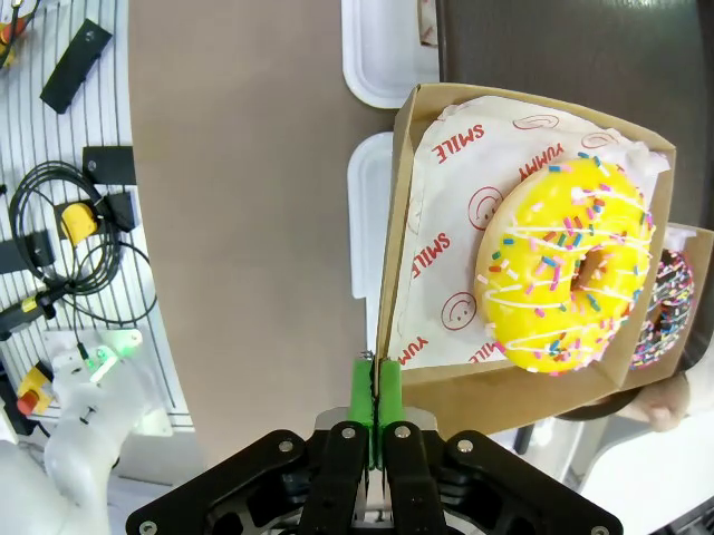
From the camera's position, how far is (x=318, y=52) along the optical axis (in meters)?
0.38

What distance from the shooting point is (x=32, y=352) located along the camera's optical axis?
61.0 centimetres

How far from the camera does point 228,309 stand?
47.1 cm

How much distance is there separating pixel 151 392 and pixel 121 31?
0.62m

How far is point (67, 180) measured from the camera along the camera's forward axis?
496 millimetres

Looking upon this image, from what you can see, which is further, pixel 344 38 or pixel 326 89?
pixel 326 89

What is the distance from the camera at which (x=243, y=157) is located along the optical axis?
412mm

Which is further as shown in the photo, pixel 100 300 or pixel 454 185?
pixel 100 300

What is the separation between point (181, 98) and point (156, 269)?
202mm

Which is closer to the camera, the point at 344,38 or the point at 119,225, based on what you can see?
the point at 344,38

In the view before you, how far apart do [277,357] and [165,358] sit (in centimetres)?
28.4

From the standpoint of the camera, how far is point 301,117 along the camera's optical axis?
40.3cm

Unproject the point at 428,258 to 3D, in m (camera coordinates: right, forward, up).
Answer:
(0.028, 0.156, 0.007)

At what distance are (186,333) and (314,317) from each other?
0.17m

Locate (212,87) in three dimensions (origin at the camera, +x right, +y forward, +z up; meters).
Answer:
(-0.156, 0.383, 0.203)

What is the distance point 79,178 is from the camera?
1.638 feet

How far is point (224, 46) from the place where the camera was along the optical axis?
14.47 inches
